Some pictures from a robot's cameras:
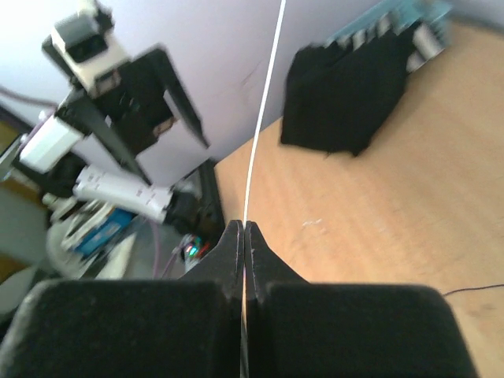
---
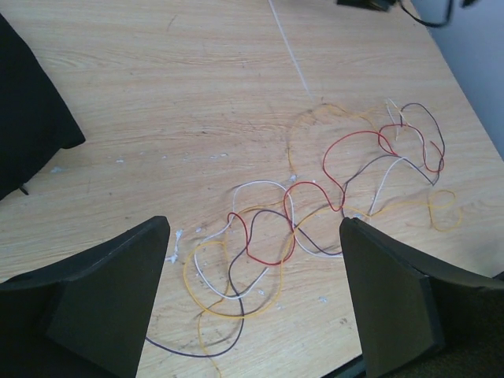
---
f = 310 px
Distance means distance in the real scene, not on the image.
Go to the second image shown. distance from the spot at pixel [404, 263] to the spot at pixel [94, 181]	34.7 centimetres
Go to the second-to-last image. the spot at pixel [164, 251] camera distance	87.4 centimetres
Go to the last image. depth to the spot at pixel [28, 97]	32.3 centimetres
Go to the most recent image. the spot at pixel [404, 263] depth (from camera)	8.6 centimetres
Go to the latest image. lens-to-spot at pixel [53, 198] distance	32.9 centimetres
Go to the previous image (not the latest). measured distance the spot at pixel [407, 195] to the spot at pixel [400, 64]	28.6 centimetres
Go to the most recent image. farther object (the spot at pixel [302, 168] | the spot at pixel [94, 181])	the spot at pixel [302, 168]
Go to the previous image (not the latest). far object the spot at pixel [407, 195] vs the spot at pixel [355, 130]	the spot at pixel [355, 130]
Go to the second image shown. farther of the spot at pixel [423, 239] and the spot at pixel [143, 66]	the spot at pixel [423, 239]
